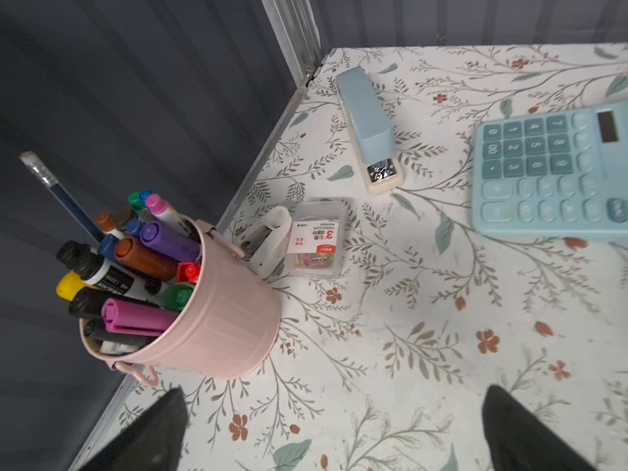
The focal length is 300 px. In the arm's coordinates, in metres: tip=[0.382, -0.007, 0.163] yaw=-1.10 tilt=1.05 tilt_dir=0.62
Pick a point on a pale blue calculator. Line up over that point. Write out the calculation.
Pale blue calculator: pixel (614, 171)
Where the gripper would land: (385, 418)
Gap right in the image: about 0.193 m
Gap up in the image: about 0.151 m
Image right, in the arm's axes = (cos(yaw), sin(yaw)) = (cos(-1.10), sin(-1.10)) = (0.454, -0.891)
Image up, in the arm's axes = (-sin(yaw), cos(yaw)) = (0.891, 0.454)
Move = gap right * image right + gap up * image up = 0.193 * (0.454, -0.891) + 0.151 * (0.891, 0.454) = (0.222, -0.103) m
Goal = tip + move = (0.382, -0.007) + (0.222, -0.103) = (0.604, -0.110) m
Distance to move = sqrt(0.222^2 + (-0.103)^2) = 0.245 m
Already lined up (within 0.02 m)? 0.245 >= 0.02, so no
